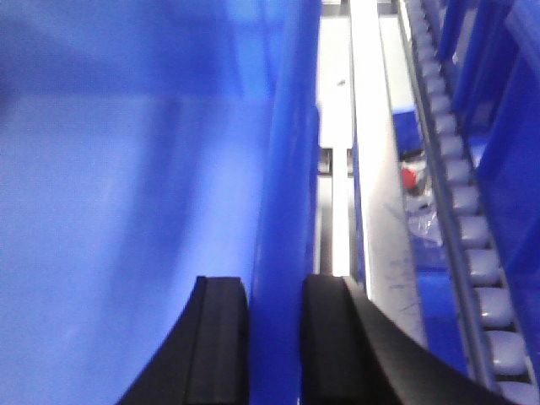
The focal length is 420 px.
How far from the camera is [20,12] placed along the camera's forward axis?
11.65 inches

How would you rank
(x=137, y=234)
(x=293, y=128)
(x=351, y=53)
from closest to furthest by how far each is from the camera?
(x=293, y=128), (x=137, y=234), (x=351, y=53)

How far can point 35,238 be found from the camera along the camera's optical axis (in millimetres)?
301

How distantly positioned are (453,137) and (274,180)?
1.230 feet

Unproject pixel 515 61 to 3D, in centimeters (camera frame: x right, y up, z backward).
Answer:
(18.2, 9.4, -30.9)

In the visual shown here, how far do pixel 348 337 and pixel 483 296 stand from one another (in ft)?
0.948

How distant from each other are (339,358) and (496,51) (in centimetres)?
36.8

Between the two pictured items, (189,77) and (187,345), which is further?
(189,77)

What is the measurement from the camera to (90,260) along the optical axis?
11.45 inches

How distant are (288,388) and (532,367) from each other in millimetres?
270

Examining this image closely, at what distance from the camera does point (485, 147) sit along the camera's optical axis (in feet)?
1.306

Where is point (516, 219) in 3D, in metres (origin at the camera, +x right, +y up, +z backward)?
(0.195, -0.025, -0.331)

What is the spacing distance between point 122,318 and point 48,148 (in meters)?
0.160

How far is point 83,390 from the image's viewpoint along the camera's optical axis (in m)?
0.247

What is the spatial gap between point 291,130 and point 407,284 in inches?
7.99

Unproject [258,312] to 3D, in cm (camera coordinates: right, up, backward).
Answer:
(-0.3, -3.1, -10.3)

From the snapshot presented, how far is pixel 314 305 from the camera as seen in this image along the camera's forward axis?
3.84 inches

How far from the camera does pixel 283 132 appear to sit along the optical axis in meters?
0.157

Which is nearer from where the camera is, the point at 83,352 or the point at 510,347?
the point at 83,352

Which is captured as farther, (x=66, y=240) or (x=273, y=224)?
(x=66, y=240)

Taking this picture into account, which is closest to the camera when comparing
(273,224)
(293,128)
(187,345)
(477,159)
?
(187,345)

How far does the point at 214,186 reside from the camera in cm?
31.5

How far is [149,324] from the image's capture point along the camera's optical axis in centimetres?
26.6
